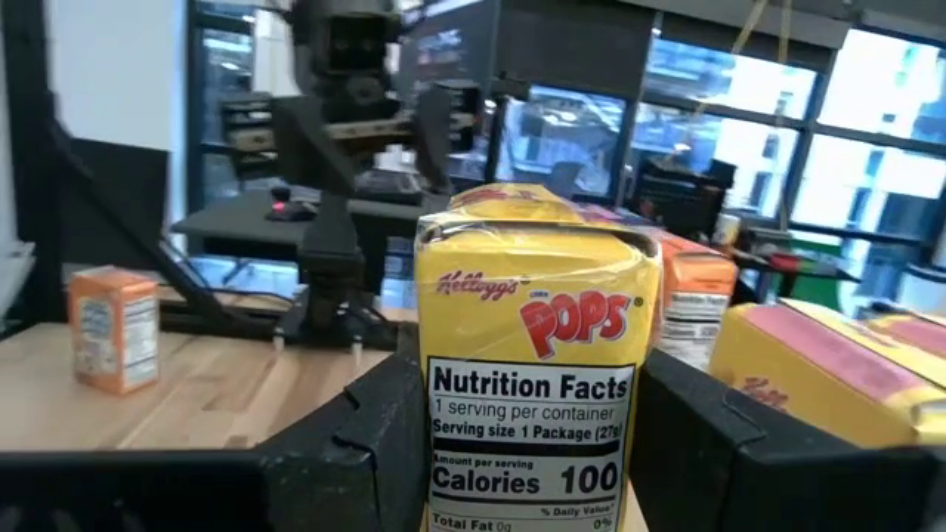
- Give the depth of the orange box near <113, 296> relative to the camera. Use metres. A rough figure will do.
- 0.48 metres.
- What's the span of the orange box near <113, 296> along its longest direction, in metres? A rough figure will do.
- 0.13 metres.
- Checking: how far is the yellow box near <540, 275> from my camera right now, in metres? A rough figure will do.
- 0.08 metres.
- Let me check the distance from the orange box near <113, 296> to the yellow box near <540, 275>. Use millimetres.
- 557 millimetres.
